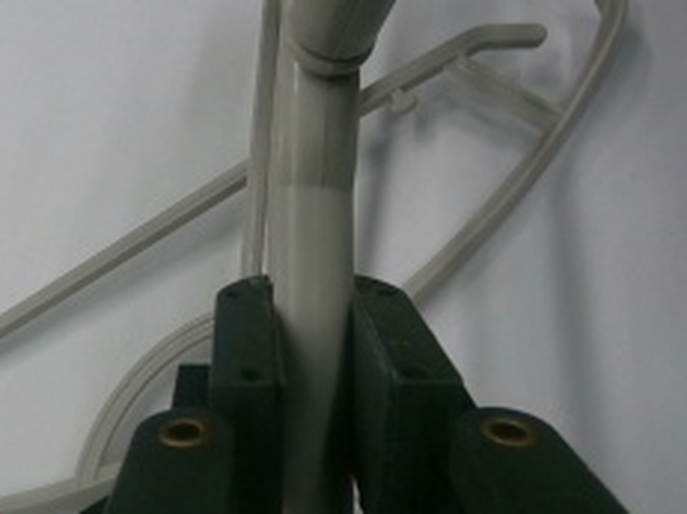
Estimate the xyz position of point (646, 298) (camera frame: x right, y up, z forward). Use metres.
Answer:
(0.096, -0.014, 0.222)

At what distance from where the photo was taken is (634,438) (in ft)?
0.654

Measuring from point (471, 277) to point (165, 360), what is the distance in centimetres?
11.9

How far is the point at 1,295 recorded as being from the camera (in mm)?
288

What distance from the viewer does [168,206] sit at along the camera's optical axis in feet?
0.964

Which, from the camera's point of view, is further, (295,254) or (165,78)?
(165,78)

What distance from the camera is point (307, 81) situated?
0.348 ft

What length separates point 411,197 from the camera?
0.868ft

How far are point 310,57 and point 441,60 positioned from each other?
0.183 meters

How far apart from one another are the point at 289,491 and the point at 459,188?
0.620 feet

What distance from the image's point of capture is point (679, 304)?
219 millimetres

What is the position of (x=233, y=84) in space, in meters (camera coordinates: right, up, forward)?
(-0.057, 0.088, 0.327)

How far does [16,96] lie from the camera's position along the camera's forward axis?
14.70 inches

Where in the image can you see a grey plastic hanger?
[307,242]

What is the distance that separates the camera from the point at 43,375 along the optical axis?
0.257 m

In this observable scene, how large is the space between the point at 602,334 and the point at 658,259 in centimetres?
3.3

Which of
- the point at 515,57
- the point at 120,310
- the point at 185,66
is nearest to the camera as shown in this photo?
the point at 120,310
